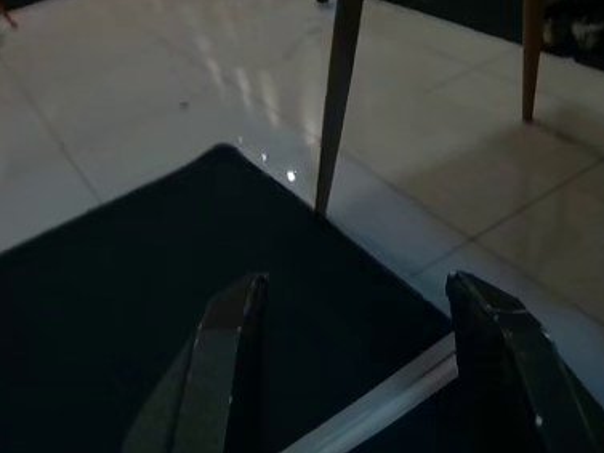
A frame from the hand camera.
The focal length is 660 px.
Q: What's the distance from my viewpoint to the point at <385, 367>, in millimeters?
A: 1110 millimeters
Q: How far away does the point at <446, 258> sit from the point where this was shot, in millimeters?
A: 1303 millimeters
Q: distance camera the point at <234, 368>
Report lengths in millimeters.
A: 82 millimeters
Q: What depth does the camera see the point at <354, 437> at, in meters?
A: 1.013 meters
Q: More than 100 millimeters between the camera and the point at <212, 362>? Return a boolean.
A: false
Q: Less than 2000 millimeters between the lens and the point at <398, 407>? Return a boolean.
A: true
